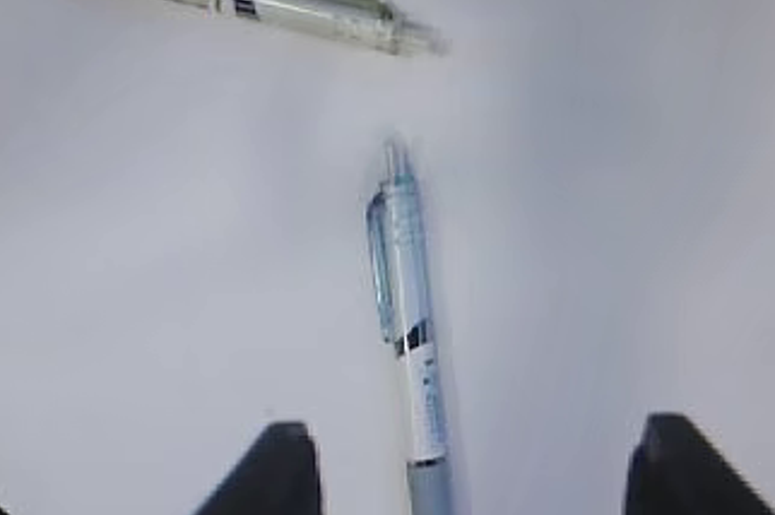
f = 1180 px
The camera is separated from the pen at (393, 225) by 35.1 centimetres.
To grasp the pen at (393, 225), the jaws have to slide left.
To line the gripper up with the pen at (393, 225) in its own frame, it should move 1.7 centimetres to the left and 7.7 centimetres down.
